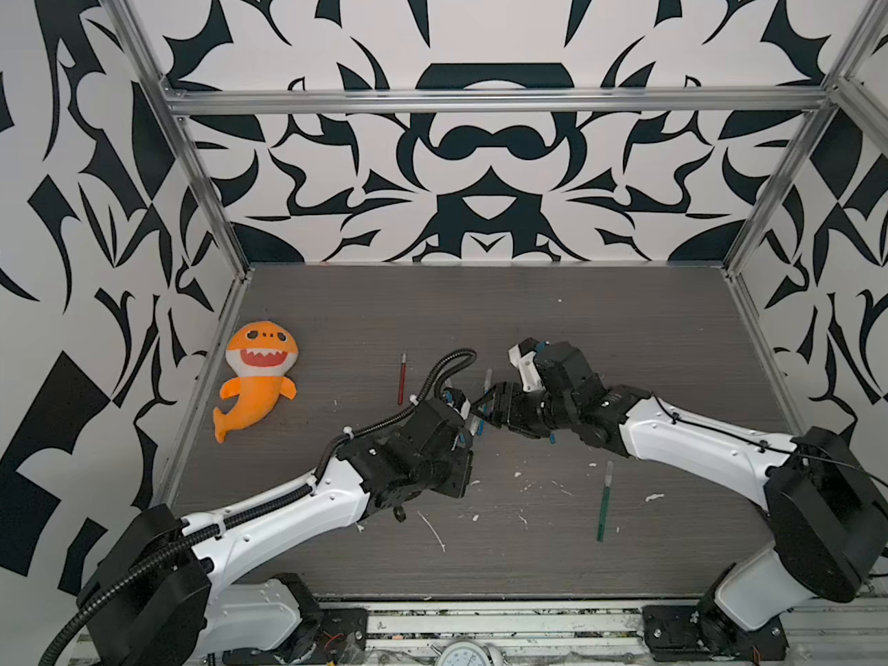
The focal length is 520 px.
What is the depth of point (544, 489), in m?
0.90
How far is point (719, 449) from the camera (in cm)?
52.5
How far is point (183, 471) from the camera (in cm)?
94.0
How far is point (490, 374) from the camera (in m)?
1.03
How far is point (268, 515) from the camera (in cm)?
48.1
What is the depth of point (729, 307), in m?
1.20
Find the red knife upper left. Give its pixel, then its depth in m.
(400, 390), 1.012 m
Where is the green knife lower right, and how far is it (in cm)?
(606, 489), 89.4 cm
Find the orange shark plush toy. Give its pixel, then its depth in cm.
(260, 354), 96.6 cm
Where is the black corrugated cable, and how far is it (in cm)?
(310, 484), 52.0 cm
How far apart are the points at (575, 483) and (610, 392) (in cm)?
29.7
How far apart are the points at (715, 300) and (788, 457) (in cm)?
79.2
